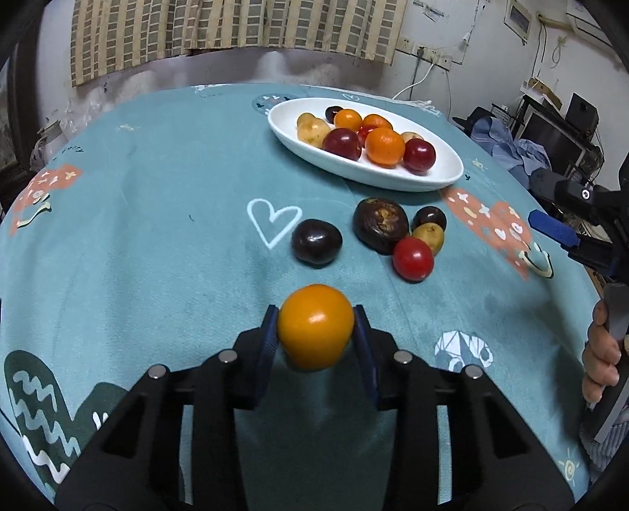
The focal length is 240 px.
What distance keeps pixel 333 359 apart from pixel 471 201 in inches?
10.37

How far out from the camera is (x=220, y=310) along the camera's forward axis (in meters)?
0.124

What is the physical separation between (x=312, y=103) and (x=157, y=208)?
28.0 centimetres

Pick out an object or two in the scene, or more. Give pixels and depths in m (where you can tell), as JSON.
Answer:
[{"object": "orange", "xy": [315, 327], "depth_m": 0.097}, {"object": "cloth", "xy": [157, 256], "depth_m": 0.137}, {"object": "plate", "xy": [440, 179]}]

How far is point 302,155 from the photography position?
215 mm

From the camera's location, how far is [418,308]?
0.144 m

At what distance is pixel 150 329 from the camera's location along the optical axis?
0.106 metres

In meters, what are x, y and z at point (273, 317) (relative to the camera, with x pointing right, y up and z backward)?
(-0.019, -0.031, -0.106)

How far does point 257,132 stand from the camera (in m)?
0.275

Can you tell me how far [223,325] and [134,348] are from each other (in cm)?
5.6

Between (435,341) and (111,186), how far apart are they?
0.304 metres

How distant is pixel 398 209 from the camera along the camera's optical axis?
17.4 centimetres

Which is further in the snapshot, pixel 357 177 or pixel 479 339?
pixel 357 177

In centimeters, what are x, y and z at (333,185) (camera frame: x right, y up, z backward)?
(1.8, 5.9, -21.9)

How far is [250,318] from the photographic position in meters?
0.125

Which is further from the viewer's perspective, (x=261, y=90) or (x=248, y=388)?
(x=261, y=90)

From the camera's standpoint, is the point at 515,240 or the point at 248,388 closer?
the point at 248,388

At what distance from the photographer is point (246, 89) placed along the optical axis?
0.426 metres
